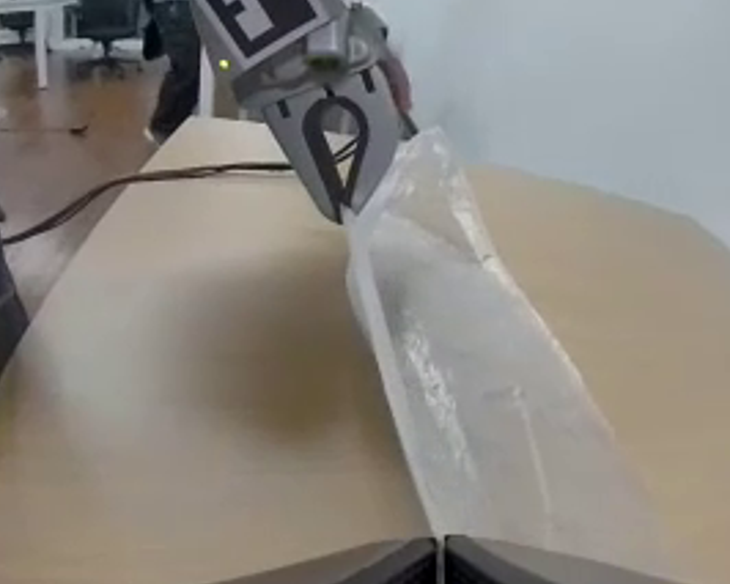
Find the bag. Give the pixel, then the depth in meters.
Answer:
(478,371), 0.267 meters

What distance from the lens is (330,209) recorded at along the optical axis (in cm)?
32.0

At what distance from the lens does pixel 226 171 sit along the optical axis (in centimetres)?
44.3

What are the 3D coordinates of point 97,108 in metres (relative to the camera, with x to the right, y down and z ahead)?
(-2.045, -1.380, 2.834)

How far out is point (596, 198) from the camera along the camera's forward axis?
66.9cm

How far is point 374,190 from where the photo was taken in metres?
0.309

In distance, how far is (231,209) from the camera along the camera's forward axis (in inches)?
14.98

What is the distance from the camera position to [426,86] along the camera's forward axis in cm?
312.7

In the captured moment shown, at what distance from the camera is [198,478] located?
7.17 inches

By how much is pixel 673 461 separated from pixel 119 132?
317.9cm

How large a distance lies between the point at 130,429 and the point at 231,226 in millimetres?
203

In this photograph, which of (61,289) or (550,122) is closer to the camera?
(61,289)

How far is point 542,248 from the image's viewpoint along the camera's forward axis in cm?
44.5

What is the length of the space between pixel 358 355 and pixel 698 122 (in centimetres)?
109.7

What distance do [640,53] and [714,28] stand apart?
0.916ft

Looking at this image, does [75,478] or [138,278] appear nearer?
[75,478]

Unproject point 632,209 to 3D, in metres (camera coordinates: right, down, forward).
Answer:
(0.505, -0.166, 0.682)

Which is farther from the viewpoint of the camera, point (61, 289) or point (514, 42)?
point (514, 42)
